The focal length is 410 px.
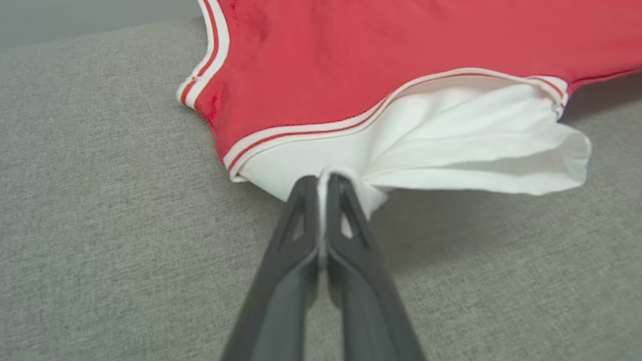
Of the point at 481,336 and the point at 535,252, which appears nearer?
the point at 481,336

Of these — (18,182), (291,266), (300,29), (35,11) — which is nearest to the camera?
(291,266)

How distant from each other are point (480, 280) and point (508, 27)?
0.19 metres

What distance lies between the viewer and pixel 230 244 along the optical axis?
0.576 ft

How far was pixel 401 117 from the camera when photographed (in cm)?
16.8

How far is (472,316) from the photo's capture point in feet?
0.53

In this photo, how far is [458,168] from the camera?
0.14 m

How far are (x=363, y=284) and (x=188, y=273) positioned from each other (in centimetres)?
11.4

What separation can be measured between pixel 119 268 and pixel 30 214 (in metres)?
0.06

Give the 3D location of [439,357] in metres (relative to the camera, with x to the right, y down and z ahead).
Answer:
(0.043, 0.065, 0.151)

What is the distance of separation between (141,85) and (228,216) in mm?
124

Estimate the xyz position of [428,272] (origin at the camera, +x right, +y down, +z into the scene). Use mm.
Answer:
(45, 38, 170)

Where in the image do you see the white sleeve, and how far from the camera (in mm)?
(440, 141), 150 mm

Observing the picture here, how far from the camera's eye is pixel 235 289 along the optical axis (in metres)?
0.16

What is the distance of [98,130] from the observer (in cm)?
22.2

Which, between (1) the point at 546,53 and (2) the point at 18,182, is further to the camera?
(1) the point at 546,53

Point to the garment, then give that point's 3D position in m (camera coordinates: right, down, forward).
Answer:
(399, 18), at (0.054, -0.112, 0.272)

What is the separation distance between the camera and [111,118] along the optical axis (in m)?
0.23

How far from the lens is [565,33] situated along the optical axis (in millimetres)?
274
